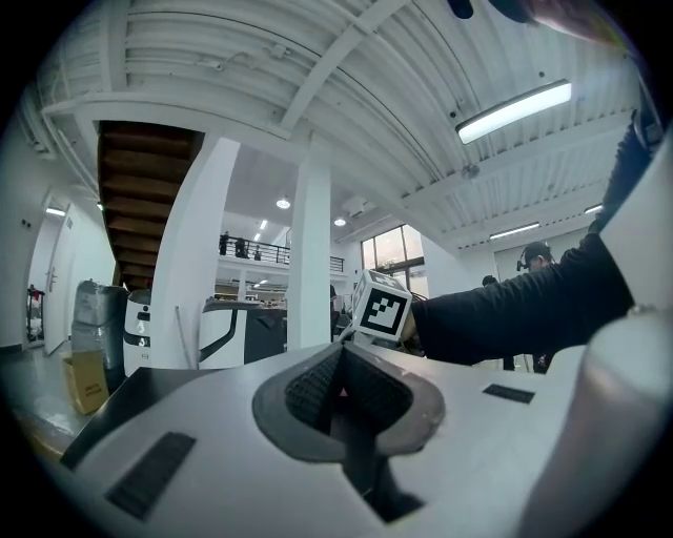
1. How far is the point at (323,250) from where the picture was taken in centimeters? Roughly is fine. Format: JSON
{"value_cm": 111}
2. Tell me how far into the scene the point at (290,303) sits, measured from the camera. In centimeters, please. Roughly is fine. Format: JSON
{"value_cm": 107}
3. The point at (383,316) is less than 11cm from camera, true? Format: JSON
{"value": false}
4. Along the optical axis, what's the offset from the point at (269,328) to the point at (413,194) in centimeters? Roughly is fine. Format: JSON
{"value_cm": 98}
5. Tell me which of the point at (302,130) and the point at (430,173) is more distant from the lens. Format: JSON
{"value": "point at (430,173)"}
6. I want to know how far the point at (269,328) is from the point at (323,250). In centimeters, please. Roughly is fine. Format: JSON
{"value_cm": 78}
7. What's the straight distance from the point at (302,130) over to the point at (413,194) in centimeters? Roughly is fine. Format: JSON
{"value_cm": 176}
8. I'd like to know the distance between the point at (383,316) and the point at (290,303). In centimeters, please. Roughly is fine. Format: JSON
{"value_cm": 99}
